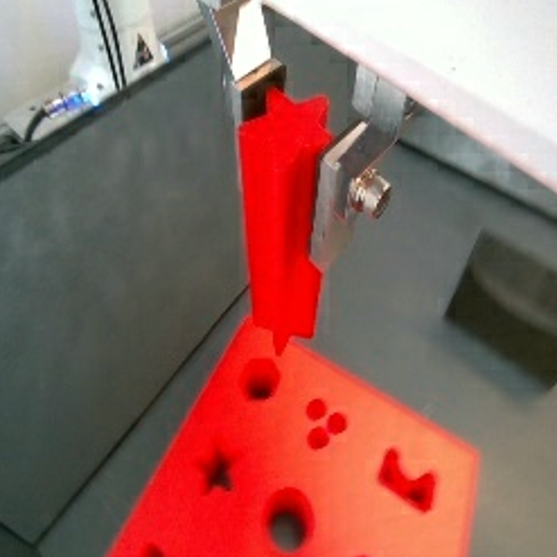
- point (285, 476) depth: 28.9 centimetres
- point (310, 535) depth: 27.4 centimetres
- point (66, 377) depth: 32.0 centimetres
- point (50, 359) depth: 31.2 centimetres
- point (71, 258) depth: 32.7 centimetres
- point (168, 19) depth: 93.0 centimetres
